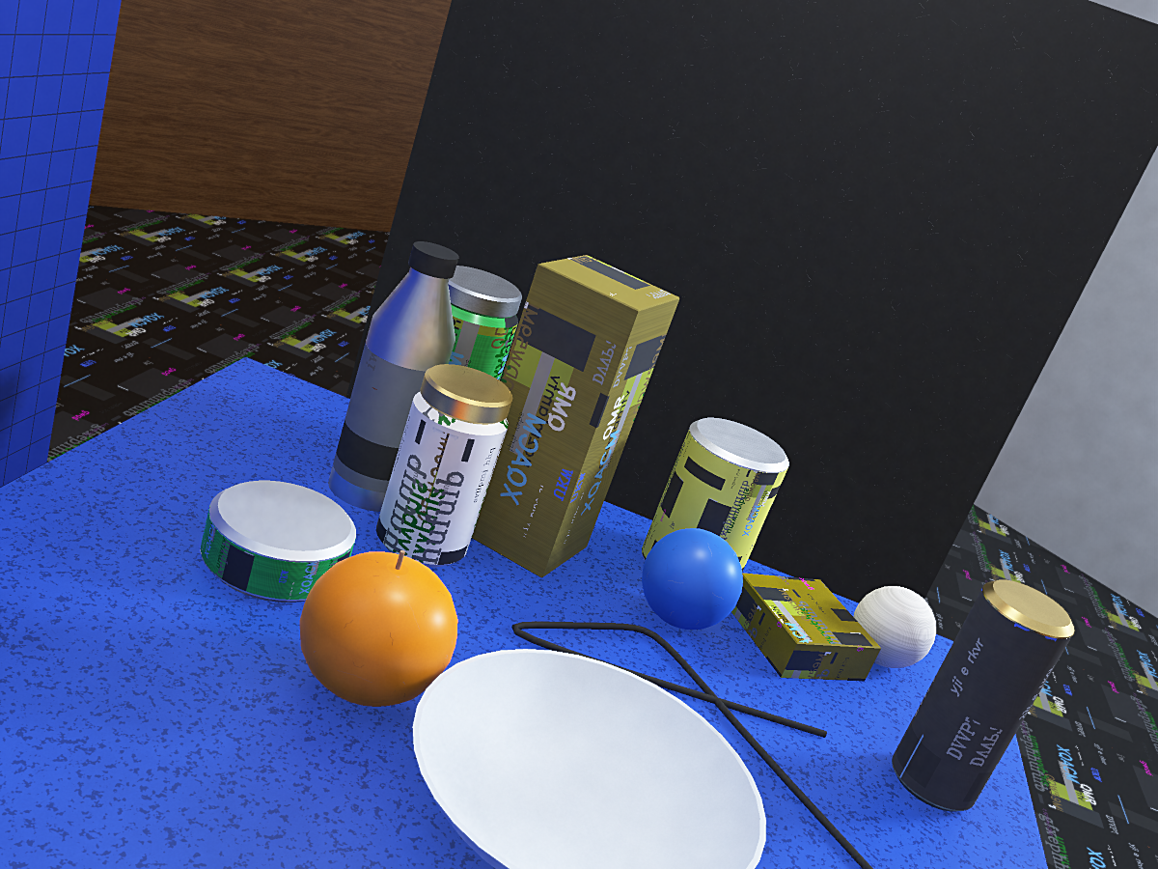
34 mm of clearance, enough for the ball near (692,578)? no
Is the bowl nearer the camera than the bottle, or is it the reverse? bowl
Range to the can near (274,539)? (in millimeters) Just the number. 647
